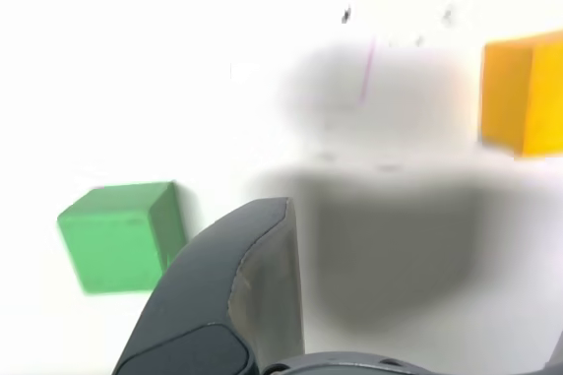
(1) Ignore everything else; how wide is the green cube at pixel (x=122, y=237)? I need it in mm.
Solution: That'd be about 54 mm.
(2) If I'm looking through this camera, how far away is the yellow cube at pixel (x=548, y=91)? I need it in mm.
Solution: The camera is 137 mm from the yellow cube at pixel (x=548, y=91).
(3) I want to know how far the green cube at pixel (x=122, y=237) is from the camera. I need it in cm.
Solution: The camera is 16.1 cm from the green cube at pixel (x=122, y=237).
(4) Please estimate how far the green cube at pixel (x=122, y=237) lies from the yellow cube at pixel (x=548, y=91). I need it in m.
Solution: That's roughly 0.173 m.
